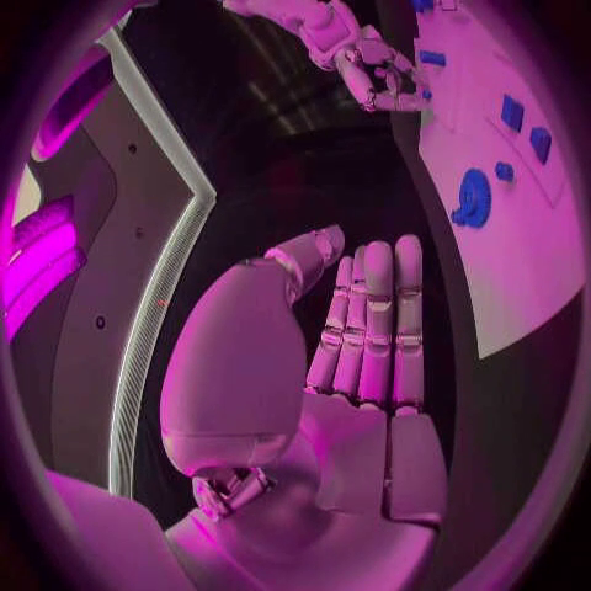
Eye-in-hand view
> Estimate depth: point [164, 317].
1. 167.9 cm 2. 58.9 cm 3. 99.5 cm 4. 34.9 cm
3
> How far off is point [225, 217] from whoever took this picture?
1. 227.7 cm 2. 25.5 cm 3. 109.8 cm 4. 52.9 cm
3
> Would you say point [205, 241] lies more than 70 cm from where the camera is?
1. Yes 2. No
1
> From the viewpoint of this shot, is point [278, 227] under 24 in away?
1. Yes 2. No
2
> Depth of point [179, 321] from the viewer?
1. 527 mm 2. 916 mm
2
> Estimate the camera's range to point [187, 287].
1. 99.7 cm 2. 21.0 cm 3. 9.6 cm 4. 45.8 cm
1
